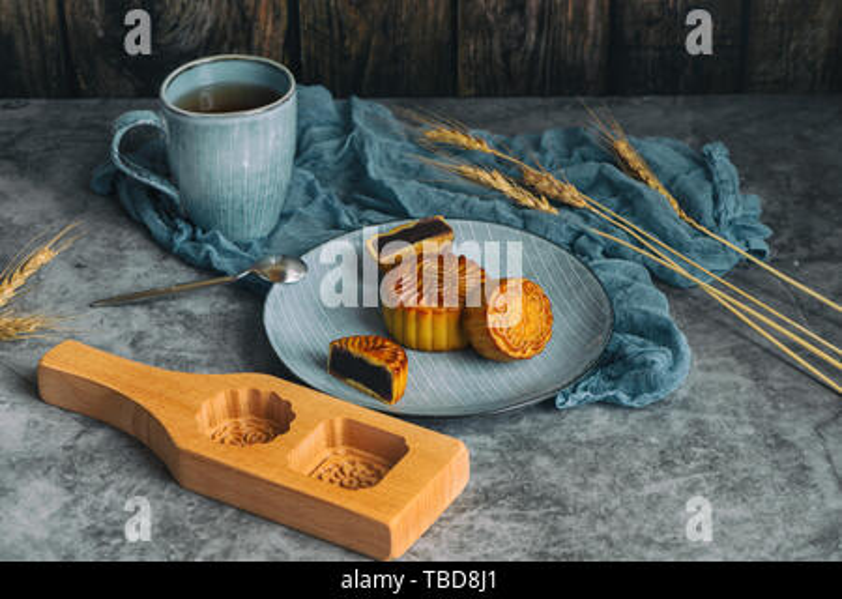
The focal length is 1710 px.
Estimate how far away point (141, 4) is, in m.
1.26
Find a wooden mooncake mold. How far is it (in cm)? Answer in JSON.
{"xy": [270, 446], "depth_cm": 89.5}
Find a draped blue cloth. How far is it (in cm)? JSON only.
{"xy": [395, 188], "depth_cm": 114.1}
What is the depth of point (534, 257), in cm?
106.0
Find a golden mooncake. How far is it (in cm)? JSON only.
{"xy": [431, 300], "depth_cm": 98.0}
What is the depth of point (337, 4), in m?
1.26
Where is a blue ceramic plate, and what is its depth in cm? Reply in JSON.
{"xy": [444, 369], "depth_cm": 98.3}
